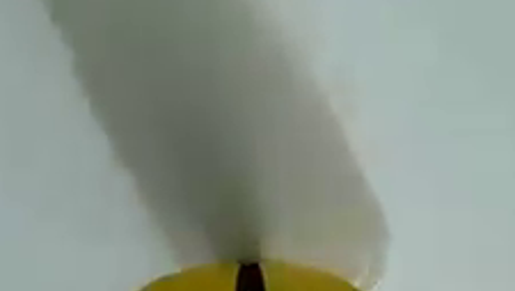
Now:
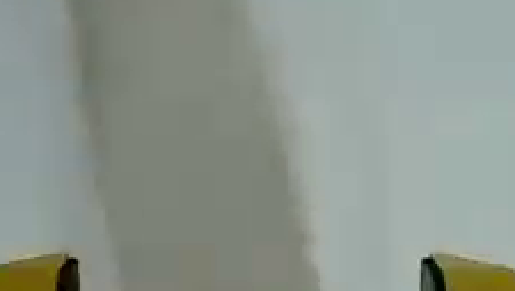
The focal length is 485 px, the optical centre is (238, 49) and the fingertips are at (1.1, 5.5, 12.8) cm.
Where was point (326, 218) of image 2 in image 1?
[355, 123]
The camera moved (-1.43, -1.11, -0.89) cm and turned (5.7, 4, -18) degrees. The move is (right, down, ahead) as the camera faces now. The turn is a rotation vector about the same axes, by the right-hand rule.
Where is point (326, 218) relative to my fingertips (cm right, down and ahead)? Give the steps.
In image 1: (355, 123)
Lens distortion: significant, but it mostly cancels in the depth
Corrected for the turn = (355, 123) rotated by (-5.7, -4, 18) degrees = (286, 199)
Disparity in x = 286 - 326 = -40 px
Pixels from centre = 286 - 238 = 48 px
Depth = (focal length · move right - pixels from centre · move ahead) / disparity = (485 · (-1.43) - 48 · (-0.89)) / (-40) = (-693.55 - (-42.72)) / (-40) = -650.83 / (-40) = 16.3 cm
Right of the camera ≈ 3.1 cm
Down from the camera ≈ 6.0 cm
Offset = (right, down, depth) - fingertips = (3.1, 6.0, 16.3) - (1.1, 5.5, 12.8) = (2.0, 0.5, 3.5) cm
Would closing now pinch that exact spot? no
